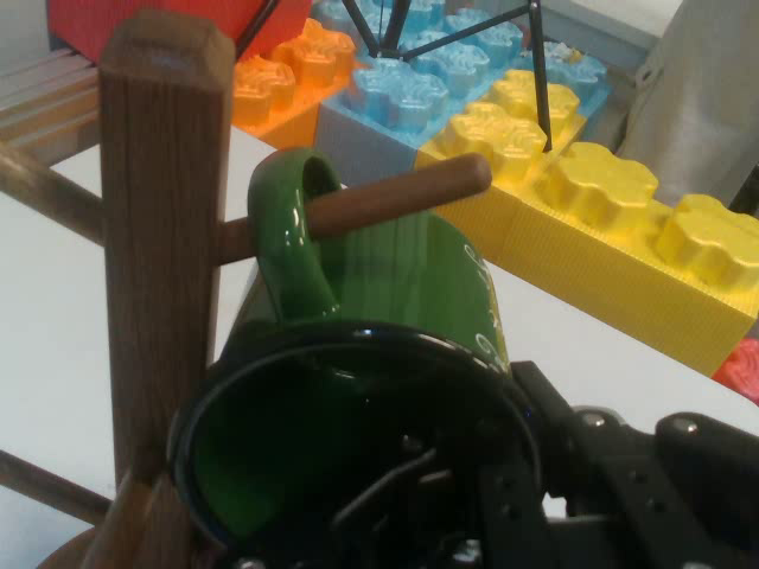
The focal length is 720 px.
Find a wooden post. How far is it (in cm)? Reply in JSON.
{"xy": [167, 64], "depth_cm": 12.4}
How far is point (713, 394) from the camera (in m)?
0.57
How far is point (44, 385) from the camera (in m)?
0.44
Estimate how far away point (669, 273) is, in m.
0.85
